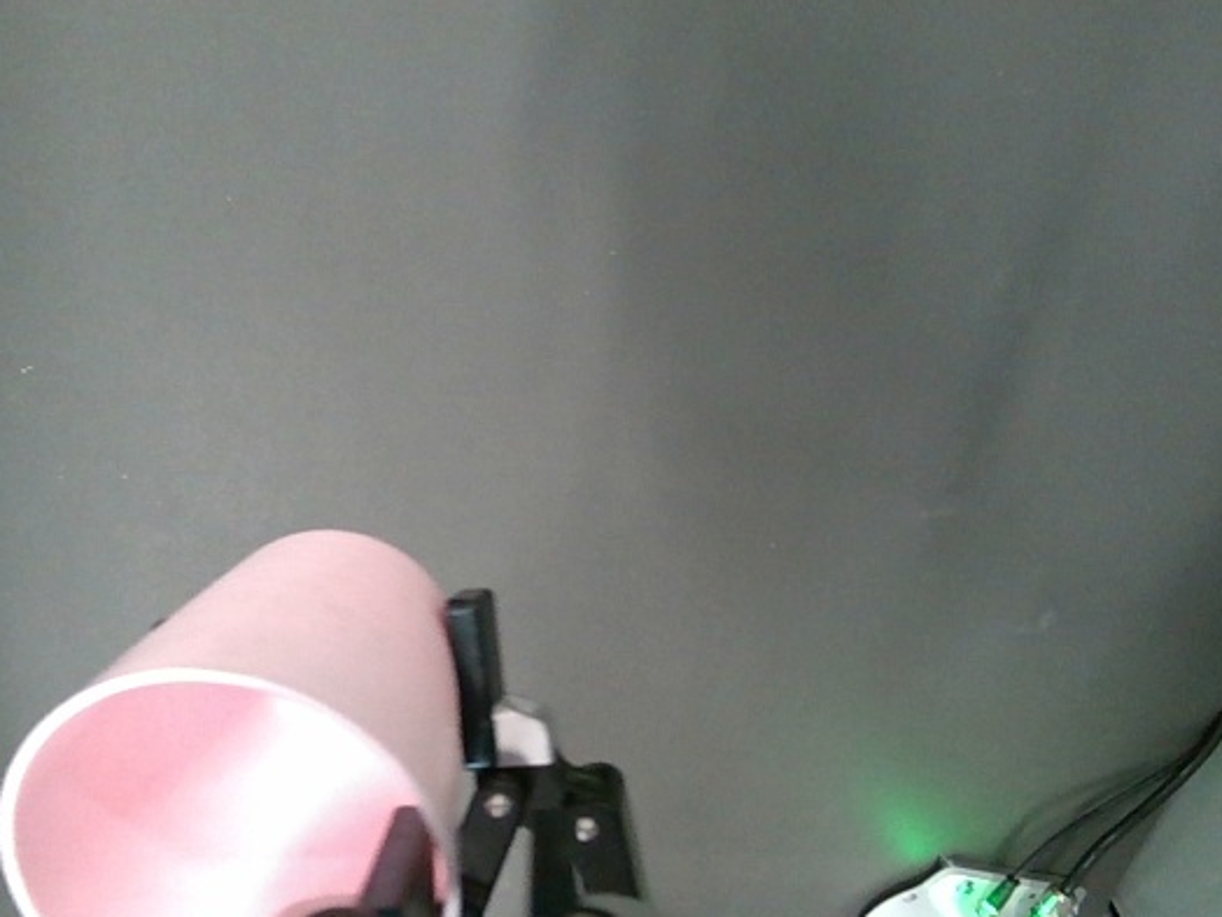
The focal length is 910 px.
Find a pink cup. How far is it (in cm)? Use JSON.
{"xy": [211, 792], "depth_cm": 19.6}
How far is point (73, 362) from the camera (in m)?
0.521
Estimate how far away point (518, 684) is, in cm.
65.8
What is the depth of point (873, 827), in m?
0.765
